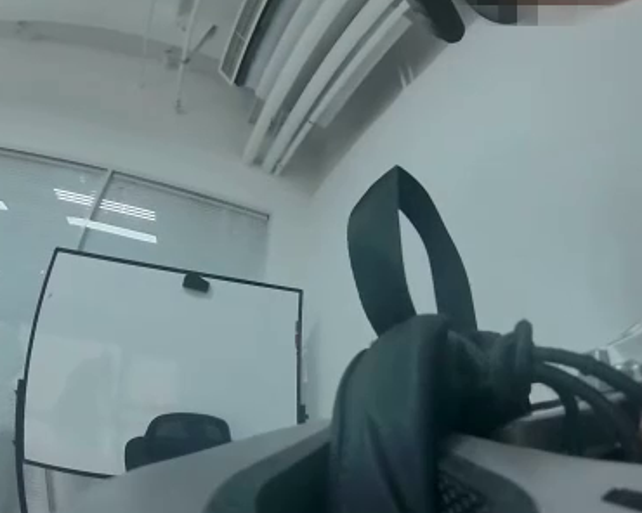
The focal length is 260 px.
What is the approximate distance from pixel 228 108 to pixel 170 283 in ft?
5.094

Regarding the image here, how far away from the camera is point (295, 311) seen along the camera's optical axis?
4.495 ft

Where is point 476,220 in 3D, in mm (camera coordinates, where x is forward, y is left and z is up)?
(779, -509, 131)

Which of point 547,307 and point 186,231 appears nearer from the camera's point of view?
point 547,307

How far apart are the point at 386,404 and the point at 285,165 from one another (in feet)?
7.032

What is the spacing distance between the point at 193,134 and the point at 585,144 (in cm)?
218.7

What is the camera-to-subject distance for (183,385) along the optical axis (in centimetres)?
103.0

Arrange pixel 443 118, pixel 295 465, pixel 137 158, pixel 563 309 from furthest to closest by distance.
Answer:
1. pixel 137 158
2. pixel 443 118
3. pixel 563 309
4. pixel 295 465

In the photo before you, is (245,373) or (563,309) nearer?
(563,309)

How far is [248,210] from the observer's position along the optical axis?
6.036ft

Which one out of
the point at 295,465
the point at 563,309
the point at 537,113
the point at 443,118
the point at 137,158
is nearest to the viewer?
the point at 295,465

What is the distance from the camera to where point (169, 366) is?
104.1cm

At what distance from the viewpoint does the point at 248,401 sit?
3.632 feet

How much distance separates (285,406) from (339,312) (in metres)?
0.544

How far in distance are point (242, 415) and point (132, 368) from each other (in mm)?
527

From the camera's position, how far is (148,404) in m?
0.944

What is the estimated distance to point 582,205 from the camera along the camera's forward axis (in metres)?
0.487

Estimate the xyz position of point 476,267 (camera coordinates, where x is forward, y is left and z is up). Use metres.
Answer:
(0.735, -0.485, -0.026)

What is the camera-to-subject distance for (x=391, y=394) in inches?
2.92

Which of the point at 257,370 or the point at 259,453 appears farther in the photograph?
the point at 257,370

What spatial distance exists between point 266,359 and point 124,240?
3.654 feet

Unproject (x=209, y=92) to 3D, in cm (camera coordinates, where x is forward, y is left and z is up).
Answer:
(197.0, 93.1, 133.7)

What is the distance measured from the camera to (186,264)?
155.8cm
